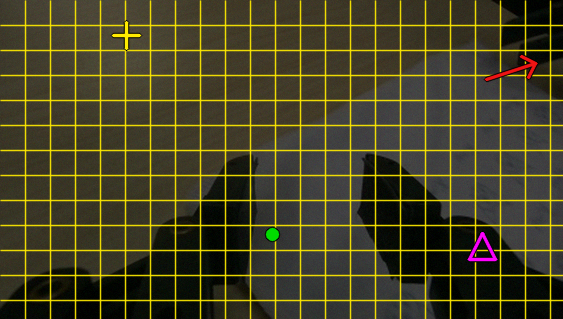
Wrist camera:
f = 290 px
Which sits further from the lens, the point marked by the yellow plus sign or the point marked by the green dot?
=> the point marked by the yellow plus sign
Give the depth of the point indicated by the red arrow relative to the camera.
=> 26.0 cm
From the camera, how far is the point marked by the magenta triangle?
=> 6.2 cm
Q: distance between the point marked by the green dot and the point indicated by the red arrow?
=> 29.1 cm
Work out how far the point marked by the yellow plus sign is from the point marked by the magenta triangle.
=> 22.5 cm
